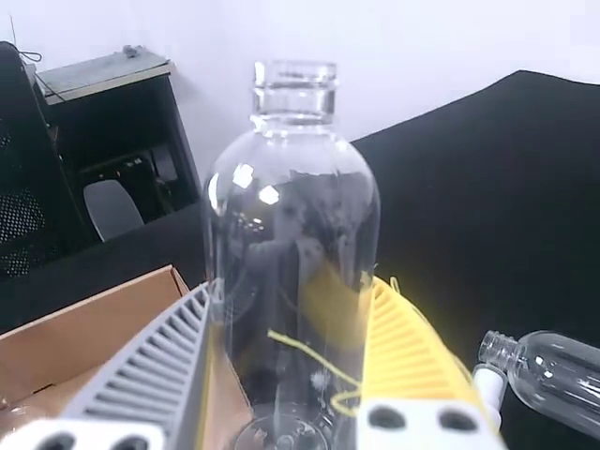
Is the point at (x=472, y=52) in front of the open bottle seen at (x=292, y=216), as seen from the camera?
nope
